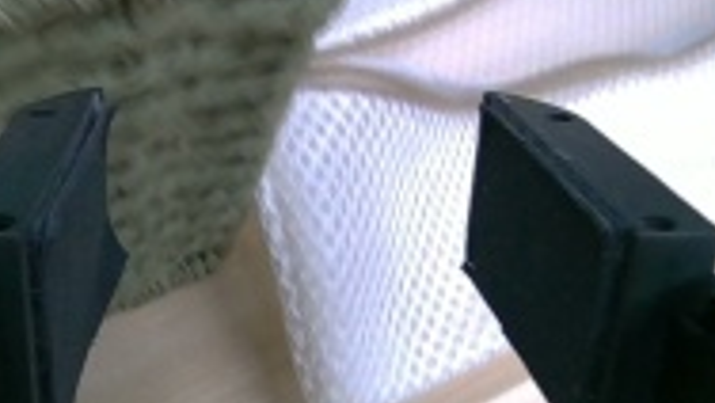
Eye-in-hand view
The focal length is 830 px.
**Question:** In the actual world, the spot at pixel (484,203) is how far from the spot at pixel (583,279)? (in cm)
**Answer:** Best guess: 2.4 centimetres.

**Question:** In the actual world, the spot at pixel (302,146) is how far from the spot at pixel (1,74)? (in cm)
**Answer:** Best guess: 9.3 centimetres.

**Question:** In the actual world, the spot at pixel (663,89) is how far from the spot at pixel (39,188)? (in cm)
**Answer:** Best guess: 23.2 centimetres.

